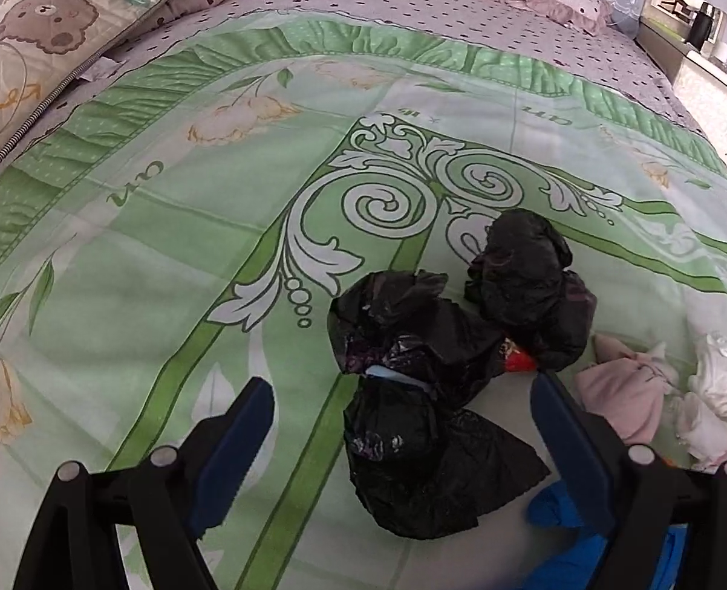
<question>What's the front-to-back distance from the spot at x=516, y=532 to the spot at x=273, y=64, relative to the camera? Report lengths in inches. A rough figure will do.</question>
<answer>11 in.</answer>
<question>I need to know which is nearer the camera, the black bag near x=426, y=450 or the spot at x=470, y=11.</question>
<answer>The black bag near x=426, y=450.</answer>
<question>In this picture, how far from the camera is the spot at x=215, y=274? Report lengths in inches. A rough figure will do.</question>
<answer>9 in.</answer>
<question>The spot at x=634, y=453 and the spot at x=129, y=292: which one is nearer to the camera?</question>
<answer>The spot at x=634, y=453.</answer>
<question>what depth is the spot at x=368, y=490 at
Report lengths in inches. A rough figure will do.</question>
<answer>5 in.</answer>
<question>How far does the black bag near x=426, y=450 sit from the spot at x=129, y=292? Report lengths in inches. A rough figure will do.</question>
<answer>8 in.</answer>
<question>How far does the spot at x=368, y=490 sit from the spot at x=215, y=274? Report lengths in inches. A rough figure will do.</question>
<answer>6 in.</answer>
